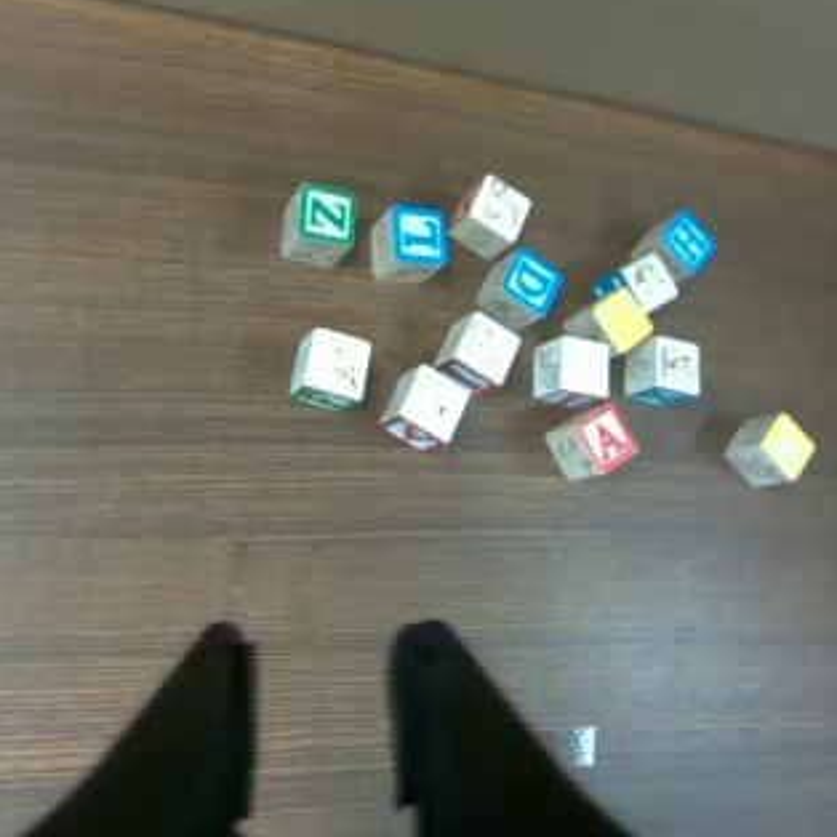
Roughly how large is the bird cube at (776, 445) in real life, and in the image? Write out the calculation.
Actual size ≈ 4.3 cm
Edge pixels: (745, 478), (797, 425)
Size in the image = √((797 − 745)² + (478 − 425)²) = 74 px
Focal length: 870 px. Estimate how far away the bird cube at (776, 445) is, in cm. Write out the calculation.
Depth = focal length × actual size ÷ size in the image = 870 × 4.3 ÷ 74 = 50.6 cm
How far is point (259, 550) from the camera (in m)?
0.41
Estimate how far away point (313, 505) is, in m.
0.43
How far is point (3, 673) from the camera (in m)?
0.36
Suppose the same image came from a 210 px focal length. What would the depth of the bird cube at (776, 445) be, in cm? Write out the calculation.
Depth = focal length × actual size ÷ size in the image = 210 × 4.3 ÷ 74 = 12.2 cm
